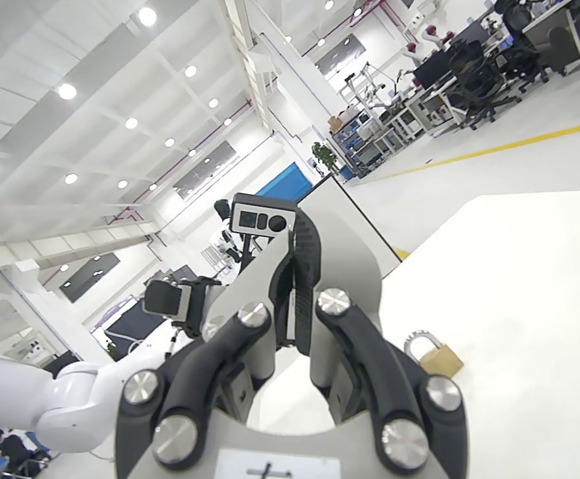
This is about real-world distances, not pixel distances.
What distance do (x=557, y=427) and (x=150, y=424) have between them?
11.38 inches

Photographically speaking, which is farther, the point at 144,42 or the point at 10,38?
the point at 144,42

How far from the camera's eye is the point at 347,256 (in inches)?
3.90

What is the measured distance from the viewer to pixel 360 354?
76mm

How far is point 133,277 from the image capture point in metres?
5.742

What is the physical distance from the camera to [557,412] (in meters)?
0.229

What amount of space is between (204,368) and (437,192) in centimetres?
351.8

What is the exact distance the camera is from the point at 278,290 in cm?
10.7

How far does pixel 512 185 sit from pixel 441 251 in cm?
211.1

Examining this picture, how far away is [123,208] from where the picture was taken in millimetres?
6084

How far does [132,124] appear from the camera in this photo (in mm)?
4652

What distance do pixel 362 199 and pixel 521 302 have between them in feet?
16.154

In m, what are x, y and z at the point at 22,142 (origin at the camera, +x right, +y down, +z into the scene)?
(-3.293, -1.196, 3.512)

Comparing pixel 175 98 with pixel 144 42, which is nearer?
pixel 144 42

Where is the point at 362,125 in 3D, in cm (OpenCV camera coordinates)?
(141.3, -221.0, 593.9)

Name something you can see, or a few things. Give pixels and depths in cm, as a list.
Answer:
- lock (443, 361): 33.3 cm
- bench (574, 291): 29.9 cm

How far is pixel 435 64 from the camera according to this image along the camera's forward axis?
14.104 ft

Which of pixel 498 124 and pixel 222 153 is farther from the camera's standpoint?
pixel 222 153
